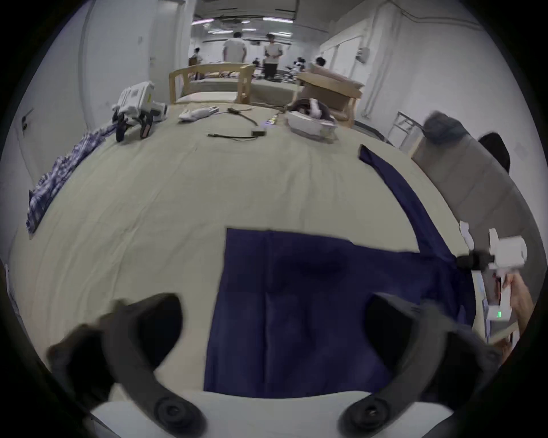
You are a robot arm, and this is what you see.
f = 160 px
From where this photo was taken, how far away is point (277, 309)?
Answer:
approximately 6.0 in
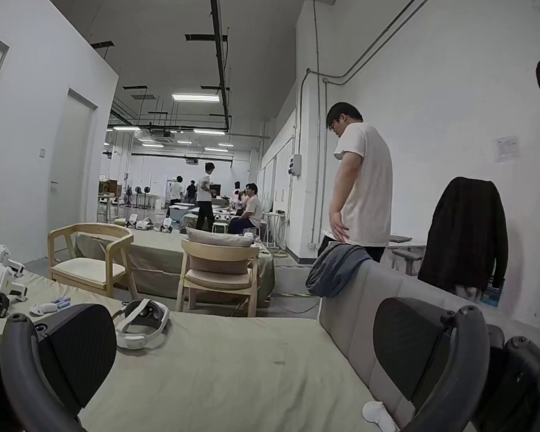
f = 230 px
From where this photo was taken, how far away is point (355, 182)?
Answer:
approximately 48.0 in
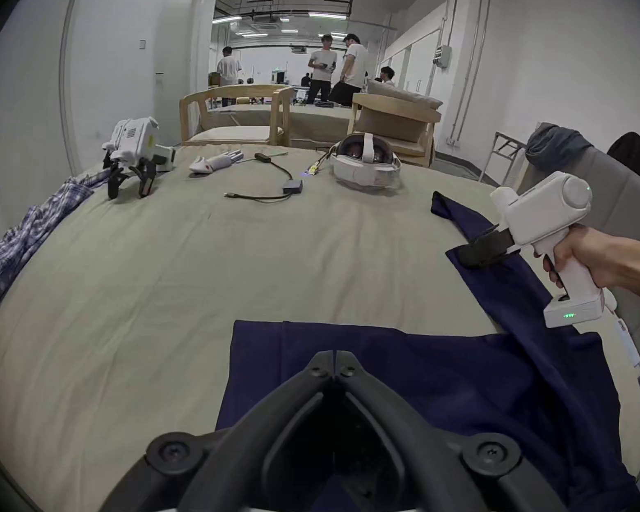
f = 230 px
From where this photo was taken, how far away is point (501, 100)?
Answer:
approximately 82.6 in
